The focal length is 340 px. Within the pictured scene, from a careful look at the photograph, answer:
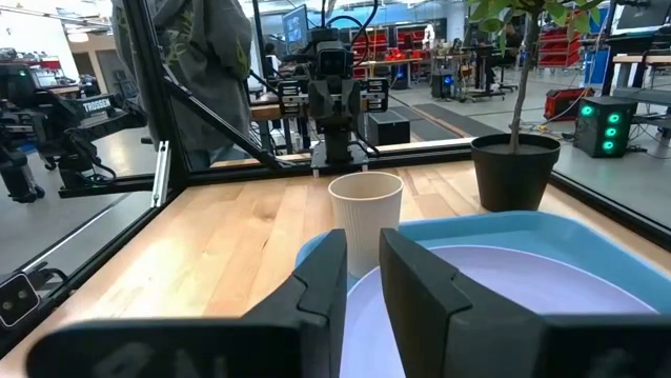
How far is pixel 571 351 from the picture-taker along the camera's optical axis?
0.036 meters

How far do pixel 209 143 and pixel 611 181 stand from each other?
283.1 centimetres

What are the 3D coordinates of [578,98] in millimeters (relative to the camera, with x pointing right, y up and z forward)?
(2632, 977, 3639)

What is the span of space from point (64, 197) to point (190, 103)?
1.222 feet

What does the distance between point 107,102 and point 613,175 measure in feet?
10.470

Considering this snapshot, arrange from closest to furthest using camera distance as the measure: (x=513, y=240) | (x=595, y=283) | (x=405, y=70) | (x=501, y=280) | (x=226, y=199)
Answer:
1. (x=595, y=283)
2. (x=501, y=280)
3. (x=513, y=240)
4. (x=226, y=199)
5. (x=405, y=70)

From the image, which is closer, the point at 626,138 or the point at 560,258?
the point at 560,258

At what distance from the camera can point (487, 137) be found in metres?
0.547

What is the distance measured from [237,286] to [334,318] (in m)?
0.360

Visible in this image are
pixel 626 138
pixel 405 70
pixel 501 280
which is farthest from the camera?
pixel 405 70

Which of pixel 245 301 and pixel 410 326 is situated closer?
pixel 410 326

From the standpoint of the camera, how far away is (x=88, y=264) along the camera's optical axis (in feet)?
1.516

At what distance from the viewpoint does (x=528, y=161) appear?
1.494 feet

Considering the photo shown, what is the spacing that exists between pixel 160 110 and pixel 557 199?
29.37 inches

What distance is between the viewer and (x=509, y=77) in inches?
207.19

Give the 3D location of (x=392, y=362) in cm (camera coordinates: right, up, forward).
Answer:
(4.7, -14.4, 28.1)

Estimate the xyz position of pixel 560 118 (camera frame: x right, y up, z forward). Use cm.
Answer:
(248.1, 77.8, 372.5)

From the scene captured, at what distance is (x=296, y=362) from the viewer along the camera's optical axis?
3.4 cm

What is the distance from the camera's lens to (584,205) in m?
0.501

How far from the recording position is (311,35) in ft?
1.928

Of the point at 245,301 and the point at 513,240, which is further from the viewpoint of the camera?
the point at 513,240

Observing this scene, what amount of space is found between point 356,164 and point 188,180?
37.3 centimetres

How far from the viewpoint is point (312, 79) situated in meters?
0.566
